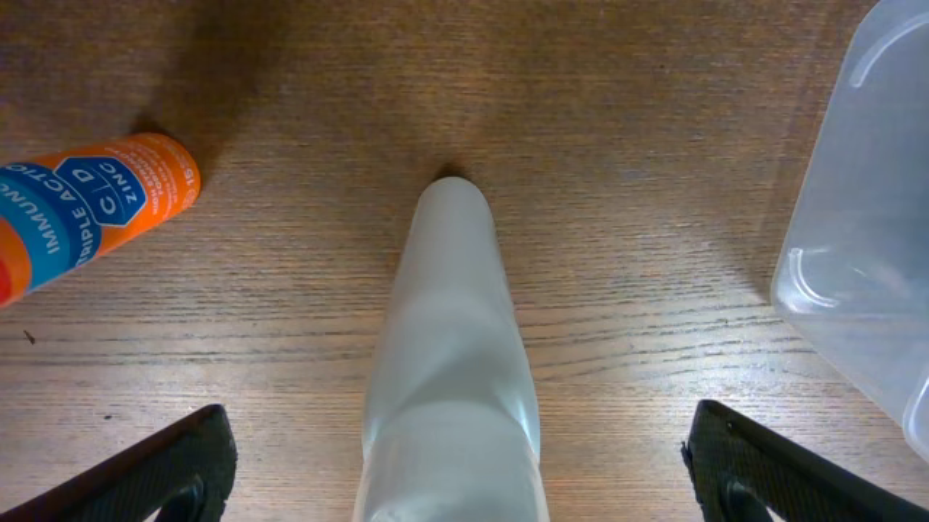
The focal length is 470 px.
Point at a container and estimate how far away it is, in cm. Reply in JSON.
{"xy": [84, 196], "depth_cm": 11.3}
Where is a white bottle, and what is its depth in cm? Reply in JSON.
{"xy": [453, 406], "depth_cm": 7.4}
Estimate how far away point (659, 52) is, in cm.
14.6
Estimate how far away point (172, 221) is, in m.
0.168
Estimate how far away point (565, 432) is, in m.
0.205
